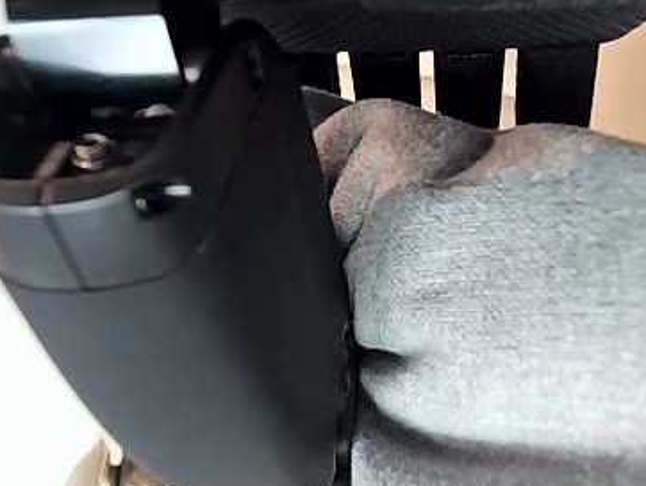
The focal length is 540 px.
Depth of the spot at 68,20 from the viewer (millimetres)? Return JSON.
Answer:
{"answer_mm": 53}
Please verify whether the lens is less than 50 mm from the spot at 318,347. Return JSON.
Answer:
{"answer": false}
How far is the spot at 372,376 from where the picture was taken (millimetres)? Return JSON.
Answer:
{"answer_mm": 84}
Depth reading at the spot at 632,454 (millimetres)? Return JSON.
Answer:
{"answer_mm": 64}
